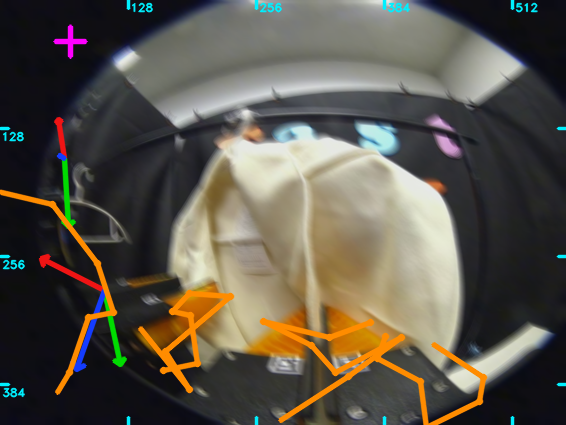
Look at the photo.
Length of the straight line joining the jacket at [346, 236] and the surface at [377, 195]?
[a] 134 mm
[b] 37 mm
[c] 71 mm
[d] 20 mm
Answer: [b]
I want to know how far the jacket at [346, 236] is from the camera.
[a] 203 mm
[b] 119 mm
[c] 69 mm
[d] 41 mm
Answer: [b]
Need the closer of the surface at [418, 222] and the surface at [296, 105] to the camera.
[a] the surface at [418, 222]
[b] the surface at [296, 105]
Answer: [a]
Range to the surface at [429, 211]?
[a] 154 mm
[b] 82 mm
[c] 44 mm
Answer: [b]
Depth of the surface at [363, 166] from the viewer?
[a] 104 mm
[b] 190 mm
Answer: [a]
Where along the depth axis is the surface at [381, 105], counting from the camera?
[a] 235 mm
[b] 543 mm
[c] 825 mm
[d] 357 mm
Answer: [c]
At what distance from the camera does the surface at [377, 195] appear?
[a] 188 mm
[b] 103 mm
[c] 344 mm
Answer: [b]
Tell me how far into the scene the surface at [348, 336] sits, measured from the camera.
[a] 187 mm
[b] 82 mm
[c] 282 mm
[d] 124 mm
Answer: [b]
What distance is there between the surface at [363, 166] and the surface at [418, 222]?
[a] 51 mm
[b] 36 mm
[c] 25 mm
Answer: [a]
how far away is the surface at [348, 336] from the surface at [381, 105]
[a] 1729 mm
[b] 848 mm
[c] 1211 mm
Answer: [c]
